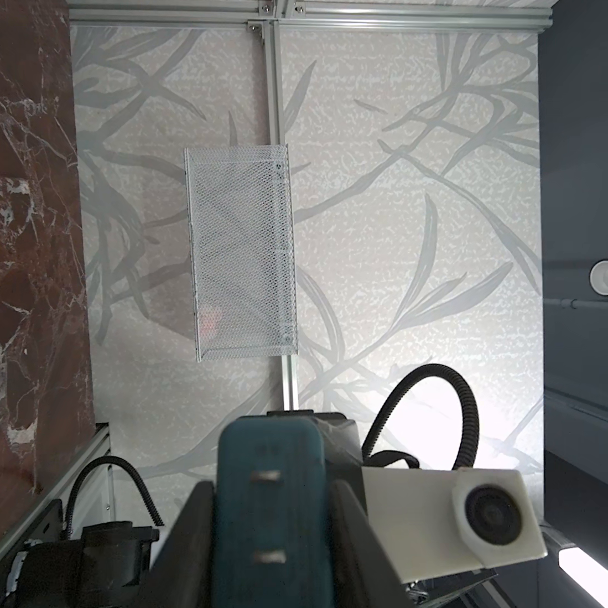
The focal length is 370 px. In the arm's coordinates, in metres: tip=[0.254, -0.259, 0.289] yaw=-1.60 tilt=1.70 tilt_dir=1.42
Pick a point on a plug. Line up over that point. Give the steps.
Plug: at (270, 510)
Spot straight below the gripper: left of the picture
Offset right in the picture ≈ 0.005 m
Offset up in the picture ≈ -0.008 m
Picture right, in the arm's axes = (cos(yaw), sin(yaw)) = (cos(-1.60), sin(-1.60)) = (-0.029, -1.000)
Picture up, in the arm's axes = (-sin(yaw), cos(yaw)) = (1.000, -0.029)
Move = offset right × picture right + offset up × picture up = 0.005 × (-0.029, -1.000) + (-0.008) × (1.000, -0.029) = (-0.008, -0.005) m
Target = tip + move = (0.254, -0.259) + (-0.008, -0.005) = (0.246, -0.264) m
Distance to move = √((-0.008)² + (-0.005)²) = 0.009 m
Lined up to begin with (within 0.02 m)? 0.009 < 0.02, so yes
